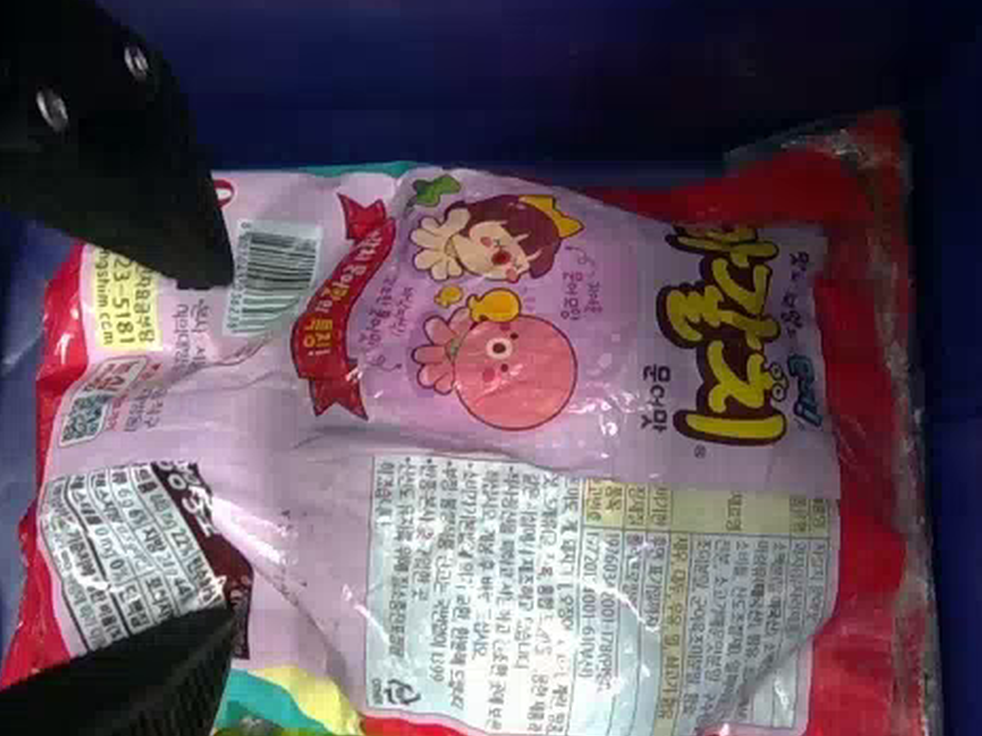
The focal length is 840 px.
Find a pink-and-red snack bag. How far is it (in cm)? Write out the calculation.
Pixel: (532, 464)
Edges: (21, 533), (918, 475)
Size in pixels = √((918 − 21)² + (533 − 475)²) = 899 px
True size ≈ 21.5 cm
Distance = focal length × true size / size in pixels = 840 × 21.5 / 899 = 20.1 cm
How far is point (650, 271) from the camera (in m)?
0.198
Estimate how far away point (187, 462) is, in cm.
18.2
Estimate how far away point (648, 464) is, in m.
0.187
